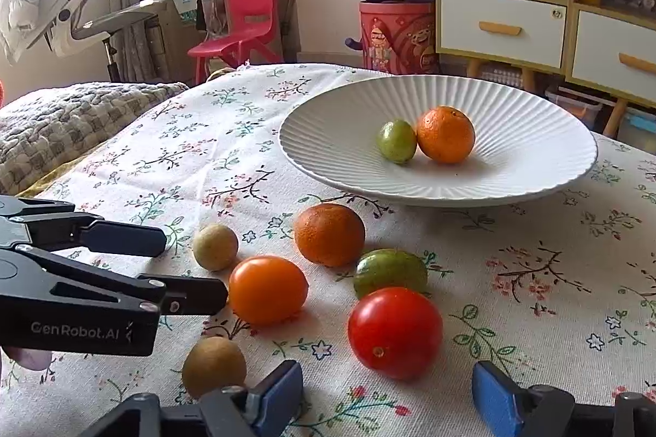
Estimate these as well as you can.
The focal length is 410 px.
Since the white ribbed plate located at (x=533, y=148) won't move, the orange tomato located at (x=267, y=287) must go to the right in the image to meet it.
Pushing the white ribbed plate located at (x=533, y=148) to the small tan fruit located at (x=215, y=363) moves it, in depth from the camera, closer
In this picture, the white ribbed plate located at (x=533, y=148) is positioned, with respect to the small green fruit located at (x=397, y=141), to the right.
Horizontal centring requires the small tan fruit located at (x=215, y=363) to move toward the right.
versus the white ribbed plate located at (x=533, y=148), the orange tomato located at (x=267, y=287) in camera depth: closer
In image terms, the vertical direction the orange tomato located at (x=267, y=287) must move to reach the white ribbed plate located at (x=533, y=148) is up.
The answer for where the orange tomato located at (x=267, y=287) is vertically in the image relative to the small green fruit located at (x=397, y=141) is down.
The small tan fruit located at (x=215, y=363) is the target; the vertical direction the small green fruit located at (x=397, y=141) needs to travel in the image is down.
